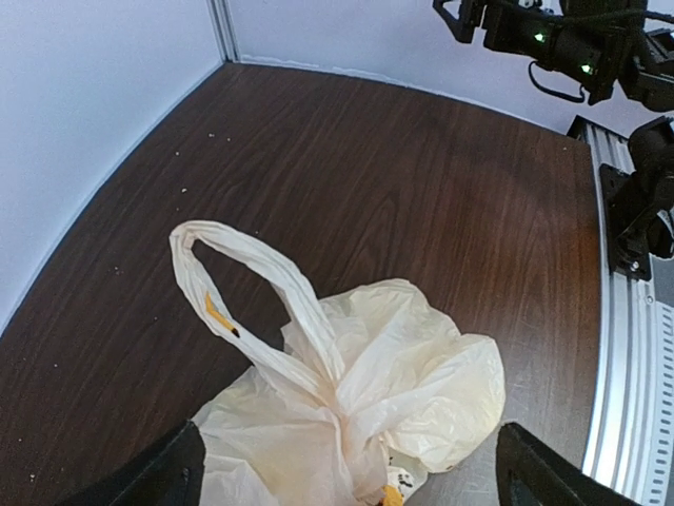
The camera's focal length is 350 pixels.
Operator: distance camera the point at <107, 359>
Say it as you would aloud.
Robot: thirty-two centimetres
Operator: farther from camera: the point at <458, 155> than the point at <640, 352>?
Robot: yes
Operator: So how far away from us is the point at <492, 487> in this picture? Say it as you would aloud.
Robot: twenty-five centimetres
Operator: what is distance of the point at <169, 44> to the camera
Say it as you would aloud.
Robot: fifty centimetres
Operator: The point at <130, 302> is how far from the camera? Say it as you would aloud.
Robot: thirty-five centimetres
